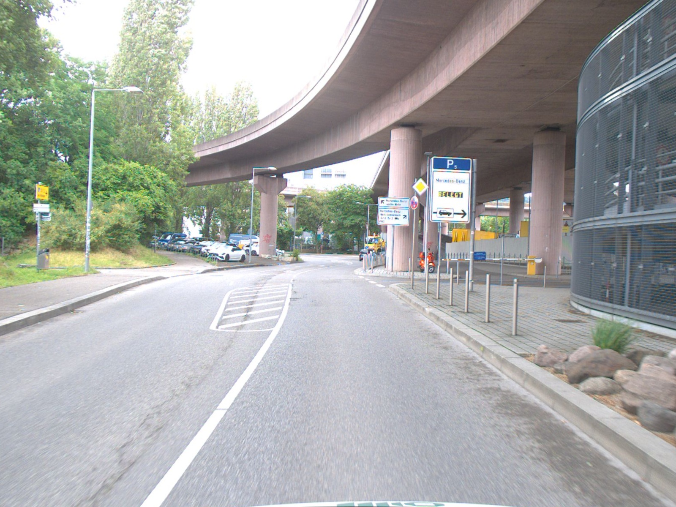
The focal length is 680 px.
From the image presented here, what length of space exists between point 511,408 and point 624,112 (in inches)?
374

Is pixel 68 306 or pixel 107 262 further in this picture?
pixel 107 262

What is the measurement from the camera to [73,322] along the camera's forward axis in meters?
14.1

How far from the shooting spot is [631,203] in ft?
44.9

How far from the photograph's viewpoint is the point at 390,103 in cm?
4410

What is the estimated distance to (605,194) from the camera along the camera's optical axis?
50.2 feet

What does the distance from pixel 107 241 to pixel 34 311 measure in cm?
2862

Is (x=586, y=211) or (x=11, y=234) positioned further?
(x=11, y=234)

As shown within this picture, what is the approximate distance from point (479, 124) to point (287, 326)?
32.4m

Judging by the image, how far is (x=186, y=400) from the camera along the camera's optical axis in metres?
6.97

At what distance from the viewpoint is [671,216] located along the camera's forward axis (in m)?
11.8

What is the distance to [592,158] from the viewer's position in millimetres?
16232

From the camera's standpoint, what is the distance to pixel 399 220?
41318 millimetres

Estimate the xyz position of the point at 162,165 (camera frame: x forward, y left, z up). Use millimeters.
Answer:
(53409, 13635, 6489)

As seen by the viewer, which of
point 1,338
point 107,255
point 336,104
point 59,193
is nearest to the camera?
point 1,338

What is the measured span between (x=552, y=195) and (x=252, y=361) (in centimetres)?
3640

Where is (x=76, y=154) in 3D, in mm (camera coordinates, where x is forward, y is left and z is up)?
(50679, 19250, 6985)

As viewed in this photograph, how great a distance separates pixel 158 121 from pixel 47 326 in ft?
141

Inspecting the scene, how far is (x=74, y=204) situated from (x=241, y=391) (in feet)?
142

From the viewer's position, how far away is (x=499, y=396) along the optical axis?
729 cm

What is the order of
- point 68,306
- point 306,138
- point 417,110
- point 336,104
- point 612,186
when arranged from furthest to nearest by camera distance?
point 306,138, point 336,104, point 417,110, point 68,306, point 612,186

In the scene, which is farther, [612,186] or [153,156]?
[153,156]

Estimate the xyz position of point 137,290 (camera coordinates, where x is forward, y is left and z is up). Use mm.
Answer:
(24205, 7049, -1221)
